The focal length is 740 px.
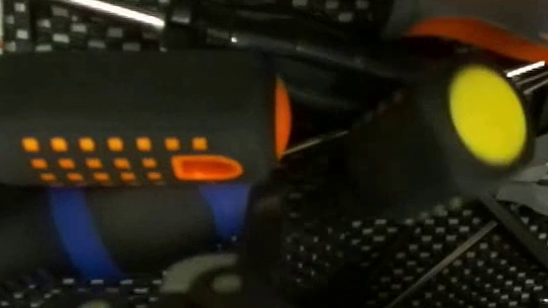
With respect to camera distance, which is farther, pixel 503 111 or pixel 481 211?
pixel 481 211

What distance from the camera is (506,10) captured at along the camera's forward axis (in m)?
0.192

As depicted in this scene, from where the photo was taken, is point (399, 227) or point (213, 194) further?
point (399, 227)

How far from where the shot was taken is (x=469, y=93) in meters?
0.186

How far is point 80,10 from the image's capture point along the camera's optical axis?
201 millimetres

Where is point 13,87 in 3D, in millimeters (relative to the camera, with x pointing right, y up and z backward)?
(-56, 14, -169)

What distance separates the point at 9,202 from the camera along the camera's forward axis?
202 mm

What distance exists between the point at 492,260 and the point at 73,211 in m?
0.154

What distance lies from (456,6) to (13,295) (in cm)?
15.6

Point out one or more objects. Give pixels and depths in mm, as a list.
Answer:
- screwdriver (466, 123): 183 mm

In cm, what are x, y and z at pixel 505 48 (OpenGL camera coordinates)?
(6.5, 2.9, -20.4)

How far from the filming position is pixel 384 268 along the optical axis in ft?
0.868

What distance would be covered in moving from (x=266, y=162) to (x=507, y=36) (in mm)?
75

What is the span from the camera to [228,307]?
11.0 cm

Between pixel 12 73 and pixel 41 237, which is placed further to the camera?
pixel 41 237

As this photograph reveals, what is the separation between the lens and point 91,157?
17.4 centimetres

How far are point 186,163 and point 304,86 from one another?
41 millimetres

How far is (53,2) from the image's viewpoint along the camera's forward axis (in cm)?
19.8
